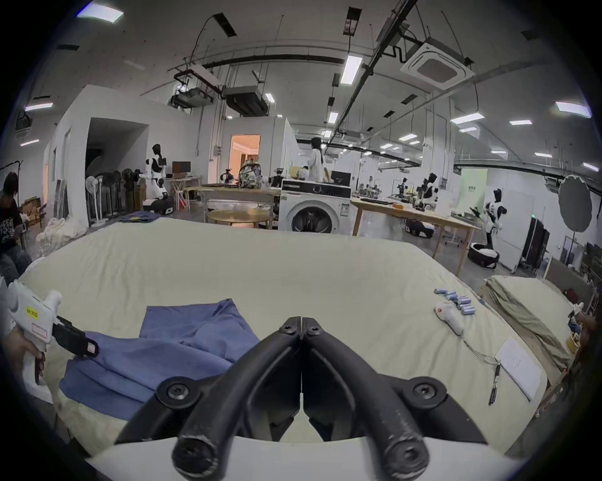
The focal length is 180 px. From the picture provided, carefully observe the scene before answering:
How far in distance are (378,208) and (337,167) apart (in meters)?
6.719

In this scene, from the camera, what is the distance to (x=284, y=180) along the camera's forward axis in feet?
4.591

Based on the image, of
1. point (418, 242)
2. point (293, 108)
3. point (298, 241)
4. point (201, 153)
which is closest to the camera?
point (298, 241)

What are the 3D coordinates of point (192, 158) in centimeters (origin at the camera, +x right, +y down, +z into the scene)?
(-378.1, -286.2, 505.5)

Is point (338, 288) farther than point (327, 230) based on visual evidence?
No

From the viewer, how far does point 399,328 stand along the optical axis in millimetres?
358

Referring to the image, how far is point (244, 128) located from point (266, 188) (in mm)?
5413

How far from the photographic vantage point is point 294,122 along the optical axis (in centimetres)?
746.6

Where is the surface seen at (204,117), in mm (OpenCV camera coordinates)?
(-3317, -4221, 4588)

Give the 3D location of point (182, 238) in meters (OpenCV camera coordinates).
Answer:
(-0.560, -0.010, 0.727)

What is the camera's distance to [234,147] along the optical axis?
19.454ft

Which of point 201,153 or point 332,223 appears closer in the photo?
point 332,223

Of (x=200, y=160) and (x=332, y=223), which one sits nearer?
(x=332, y=223)

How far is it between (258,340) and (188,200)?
4.629m

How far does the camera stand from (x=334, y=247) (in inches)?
33.07

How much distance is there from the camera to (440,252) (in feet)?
8.862

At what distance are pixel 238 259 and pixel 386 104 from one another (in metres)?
9.376

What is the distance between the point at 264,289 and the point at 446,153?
7369 mm

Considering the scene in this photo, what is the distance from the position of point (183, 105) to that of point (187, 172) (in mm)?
2448

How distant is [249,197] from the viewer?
161.5cm

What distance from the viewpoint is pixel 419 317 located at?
1.281 ft

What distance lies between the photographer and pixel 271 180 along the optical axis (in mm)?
2760

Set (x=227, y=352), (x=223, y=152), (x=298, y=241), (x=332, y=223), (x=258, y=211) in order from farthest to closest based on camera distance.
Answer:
(x=223, y=152) → (x=258, y=211) → (x=332, y=223) → (x=298, y=241) → (x=227, y=352)
